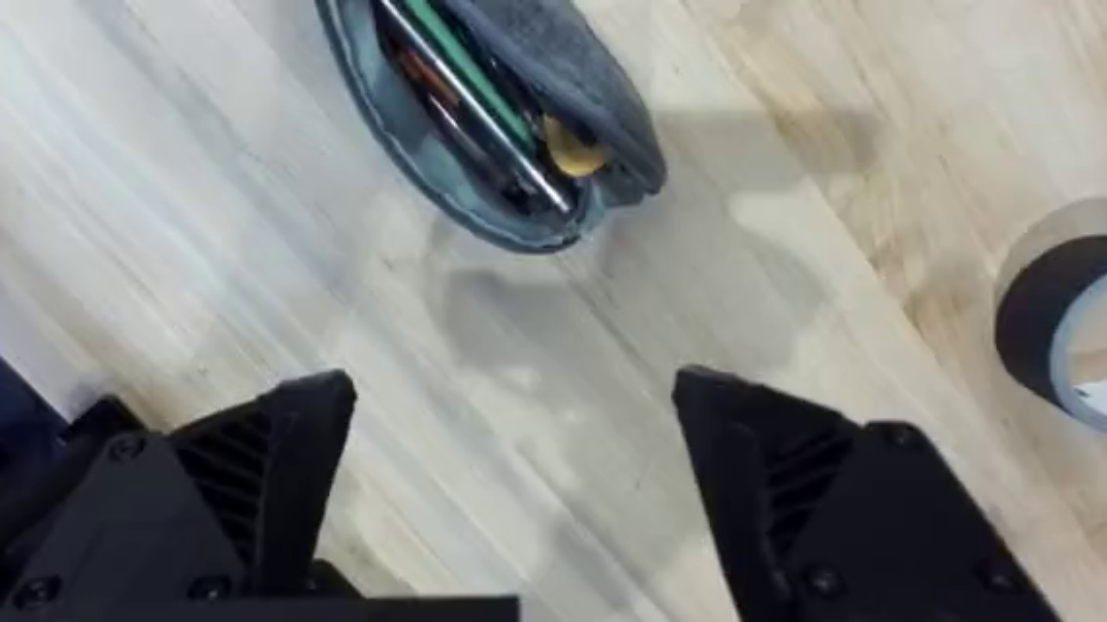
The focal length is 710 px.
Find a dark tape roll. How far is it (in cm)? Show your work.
Pixel: (1071, 274)
Edge pixels: (1057, 247), (1057, 405)
Apparent size = 405 - 247 = 158 px
Physical size ≈ 8.4 cm
Distance = focal length × physical size / apparent size = 710 × 8.4 / 158 = 37.7 cm
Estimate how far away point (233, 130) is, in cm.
39.5
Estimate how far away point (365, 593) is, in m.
0.481
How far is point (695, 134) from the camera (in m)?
0.374
